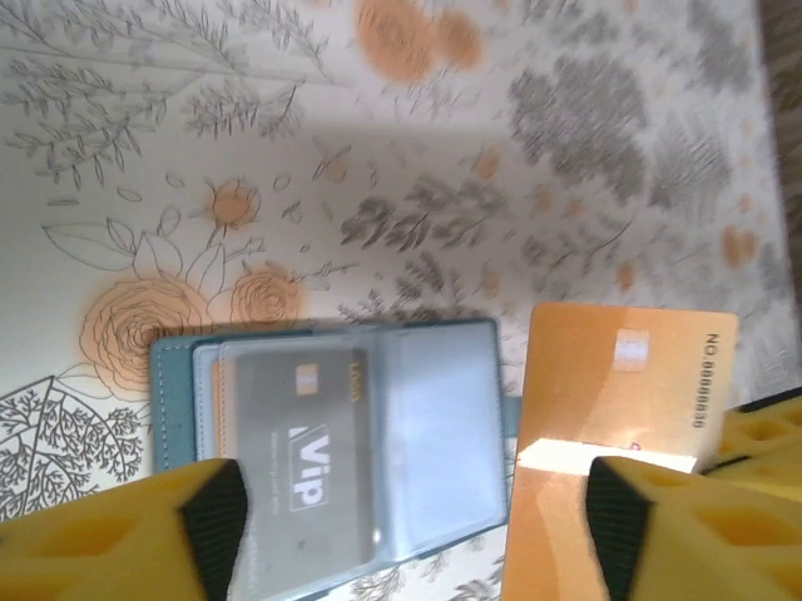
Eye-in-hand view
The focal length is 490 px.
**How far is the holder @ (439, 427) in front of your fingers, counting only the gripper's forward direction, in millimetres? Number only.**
102

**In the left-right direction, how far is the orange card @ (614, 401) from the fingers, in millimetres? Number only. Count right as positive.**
49

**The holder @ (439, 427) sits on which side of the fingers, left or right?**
right

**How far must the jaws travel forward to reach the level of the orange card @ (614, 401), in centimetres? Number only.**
2.7

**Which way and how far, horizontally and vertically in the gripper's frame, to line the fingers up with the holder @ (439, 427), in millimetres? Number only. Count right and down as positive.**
13, 74

